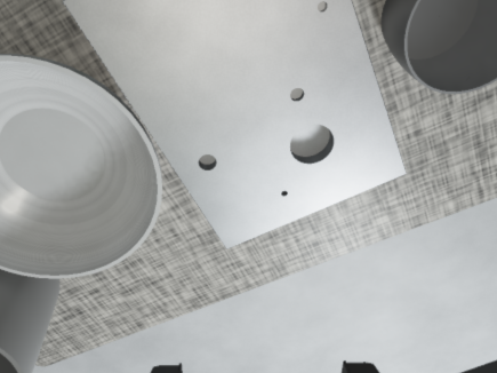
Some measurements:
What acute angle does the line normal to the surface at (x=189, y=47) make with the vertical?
Around 0°.
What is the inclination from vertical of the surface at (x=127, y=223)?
Around 46°.
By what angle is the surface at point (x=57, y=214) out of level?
Around 23°.
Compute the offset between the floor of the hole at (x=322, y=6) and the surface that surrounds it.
Around 0.4 cm.
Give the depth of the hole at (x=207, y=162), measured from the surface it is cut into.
Around 0.7 cm.
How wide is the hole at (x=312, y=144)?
Around 2.4 cm.
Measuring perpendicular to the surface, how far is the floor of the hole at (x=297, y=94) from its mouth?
Around 0.4 cm.
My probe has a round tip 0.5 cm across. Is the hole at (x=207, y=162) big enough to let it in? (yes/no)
Yes.
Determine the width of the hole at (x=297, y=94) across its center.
Around 0.7 cm.
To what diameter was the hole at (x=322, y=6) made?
Around 0.5 cm.
